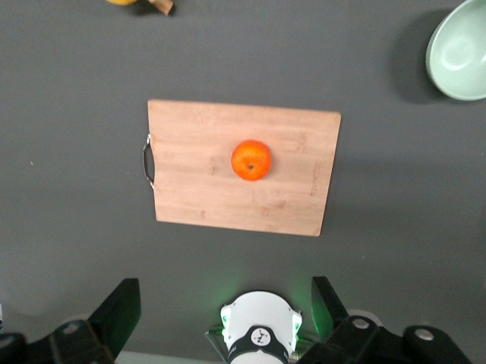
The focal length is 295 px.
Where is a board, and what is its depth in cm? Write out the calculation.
Position in the image: (197, 182)
Opposite edges: (153, 159), (330, 174)
Size in the image = √((330 - 153)² + (174 - 159)²) = 178 px
Real size ≈ 32.6 cm
Distance from the camera = focal length × real size / size in the image = 295 × 32.6 / 178 = 54.0 cm
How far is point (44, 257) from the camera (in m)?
0.674
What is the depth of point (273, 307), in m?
0.640
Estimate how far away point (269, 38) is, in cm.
46.5
